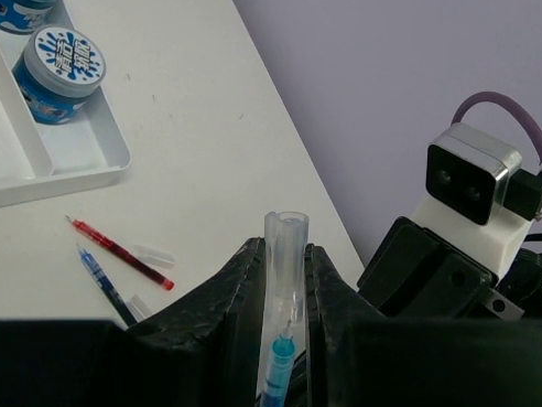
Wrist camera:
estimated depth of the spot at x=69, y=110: 0.422 m
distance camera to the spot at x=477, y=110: 0.613 m
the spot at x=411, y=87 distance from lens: 0.661 m
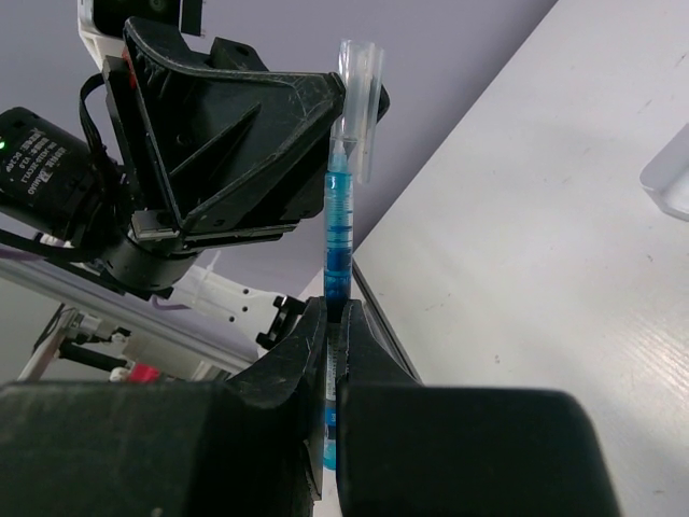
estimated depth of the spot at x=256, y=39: 0.634 m
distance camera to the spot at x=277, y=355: 0.094 m
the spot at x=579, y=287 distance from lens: 0.387 m
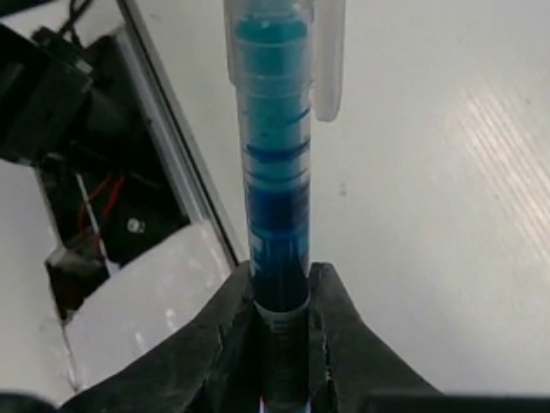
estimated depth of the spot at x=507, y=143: 0.416 m
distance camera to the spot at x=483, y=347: 0.390 m
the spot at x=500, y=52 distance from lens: 0.435 m
